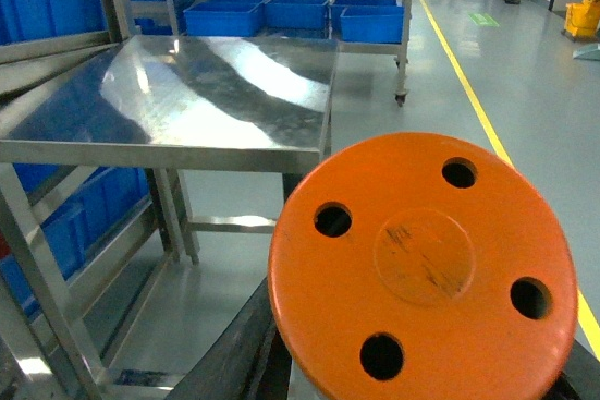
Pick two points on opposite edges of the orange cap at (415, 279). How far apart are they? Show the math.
Actual size ≈ 4.5 cm
Edge pixels: (269, 279), (575, 279)
Size in pixels = 575 − 269 = 306 px
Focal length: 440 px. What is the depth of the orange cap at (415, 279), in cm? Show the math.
Distance = focal length × actual size / size in pixels = 440 × 4.5 / 306 = 6.5 cm
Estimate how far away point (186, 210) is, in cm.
139.5
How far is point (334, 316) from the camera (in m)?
0.064
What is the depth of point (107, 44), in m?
1.093
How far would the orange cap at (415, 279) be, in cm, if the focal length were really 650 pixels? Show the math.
Distance = focal length × actual size / size in pixels = 650 × 4.5 / 306 = 9.6 cm
